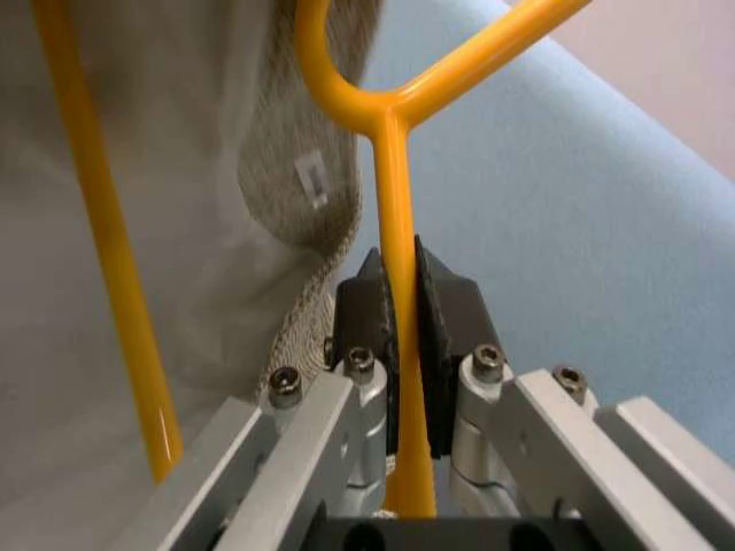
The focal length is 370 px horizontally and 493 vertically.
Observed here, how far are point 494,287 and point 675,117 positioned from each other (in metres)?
0.301

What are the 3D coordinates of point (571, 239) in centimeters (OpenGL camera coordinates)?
(25.3, 3.3, -45.3)

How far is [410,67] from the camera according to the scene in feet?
1.660

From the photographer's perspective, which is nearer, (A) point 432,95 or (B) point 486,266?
(A) point 432,95

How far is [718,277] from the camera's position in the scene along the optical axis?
1.311 ft

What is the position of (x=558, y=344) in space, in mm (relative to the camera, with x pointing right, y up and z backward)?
(249, -67, -474)

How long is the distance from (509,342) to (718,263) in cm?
22.6

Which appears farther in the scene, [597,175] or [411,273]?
[597,175]

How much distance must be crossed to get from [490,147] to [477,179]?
0.112 feet

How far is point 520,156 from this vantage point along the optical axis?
464 mm

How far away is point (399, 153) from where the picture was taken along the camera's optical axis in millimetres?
129

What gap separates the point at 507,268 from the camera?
0.488 m

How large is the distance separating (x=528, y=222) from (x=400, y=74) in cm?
22.7

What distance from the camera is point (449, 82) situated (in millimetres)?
126

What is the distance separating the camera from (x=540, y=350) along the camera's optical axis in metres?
0.484

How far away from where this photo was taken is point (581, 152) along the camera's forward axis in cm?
43.8
